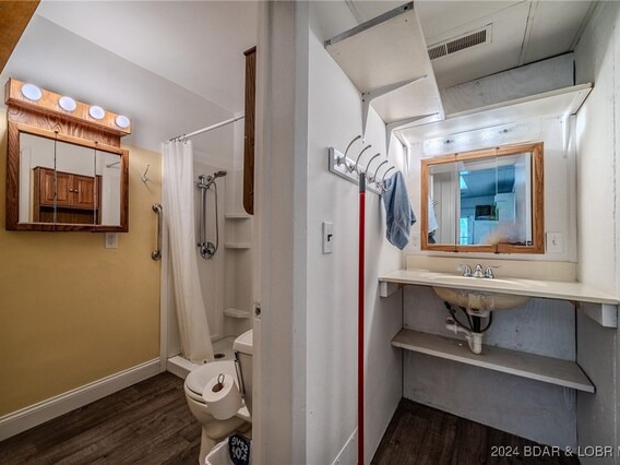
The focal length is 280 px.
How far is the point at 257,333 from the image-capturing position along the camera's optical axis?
40.2 inches

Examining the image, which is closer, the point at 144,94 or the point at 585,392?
the point at 585,392

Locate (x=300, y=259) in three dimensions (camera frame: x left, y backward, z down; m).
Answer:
(0.04, -0.98, 0.09)

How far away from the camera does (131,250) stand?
2155mm

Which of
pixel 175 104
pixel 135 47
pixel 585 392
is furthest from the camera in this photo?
pixel 175 104

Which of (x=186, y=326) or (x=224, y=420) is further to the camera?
(x=186, y=326)

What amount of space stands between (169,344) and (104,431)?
0.78 metres

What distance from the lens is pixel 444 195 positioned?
2082 millimetres

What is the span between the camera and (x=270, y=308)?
0.99 m

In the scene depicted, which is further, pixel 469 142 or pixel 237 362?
pixel 469 142

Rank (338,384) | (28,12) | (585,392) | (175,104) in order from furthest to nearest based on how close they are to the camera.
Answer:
(175,104)
(585,392)
(338,384)
(28,12)

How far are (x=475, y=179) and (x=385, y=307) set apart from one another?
1.09 meters

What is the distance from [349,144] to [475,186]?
1.20 metres

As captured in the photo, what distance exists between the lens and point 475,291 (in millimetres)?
1589

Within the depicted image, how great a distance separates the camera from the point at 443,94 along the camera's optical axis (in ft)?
6.90

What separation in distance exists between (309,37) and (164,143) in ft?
5.94

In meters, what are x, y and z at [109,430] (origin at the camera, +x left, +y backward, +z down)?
(1.23, -1.64, 1.22)

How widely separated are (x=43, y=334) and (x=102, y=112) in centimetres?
153

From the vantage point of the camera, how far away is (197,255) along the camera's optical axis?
262cm

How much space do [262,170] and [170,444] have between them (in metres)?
1.68

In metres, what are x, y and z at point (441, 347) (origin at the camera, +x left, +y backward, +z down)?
(-0.84, -1.82, 0.74)

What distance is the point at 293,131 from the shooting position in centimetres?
96

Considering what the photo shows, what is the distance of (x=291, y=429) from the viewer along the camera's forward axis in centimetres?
97
